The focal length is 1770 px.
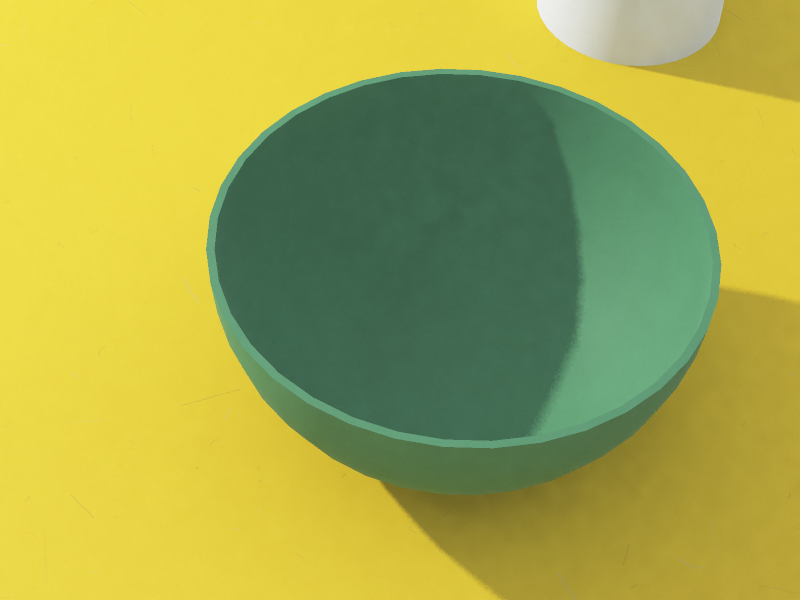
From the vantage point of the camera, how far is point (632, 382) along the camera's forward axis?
0.66 metres

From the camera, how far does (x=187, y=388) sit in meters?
0.68

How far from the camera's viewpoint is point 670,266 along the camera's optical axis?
2.193ft

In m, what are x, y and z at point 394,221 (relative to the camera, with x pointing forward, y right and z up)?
(0.714, -0.002, 0.032)

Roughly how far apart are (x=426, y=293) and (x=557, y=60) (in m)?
0.16

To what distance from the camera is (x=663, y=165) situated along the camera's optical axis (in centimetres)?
66.5

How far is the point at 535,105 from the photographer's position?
0.69 meters

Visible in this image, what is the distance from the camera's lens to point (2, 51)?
808mm

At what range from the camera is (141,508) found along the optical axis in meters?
0.65

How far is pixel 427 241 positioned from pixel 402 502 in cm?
11.9

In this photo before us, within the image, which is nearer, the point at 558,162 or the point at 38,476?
the point at 38,476

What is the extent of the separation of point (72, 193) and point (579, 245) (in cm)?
21.7

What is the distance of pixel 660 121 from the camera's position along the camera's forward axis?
79.3cm

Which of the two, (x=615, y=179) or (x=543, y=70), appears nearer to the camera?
(x=615, y=179)

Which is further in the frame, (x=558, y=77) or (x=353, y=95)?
(x=558, y=77)

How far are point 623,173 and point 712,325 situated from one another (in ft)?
0.25

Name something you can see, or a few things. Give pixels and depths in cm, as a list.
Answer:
- bowl [462,277]: 71.7 cm

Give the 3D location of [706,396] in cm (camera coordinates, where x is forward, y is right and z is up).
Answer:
(69.0, 12.0, -3.8)
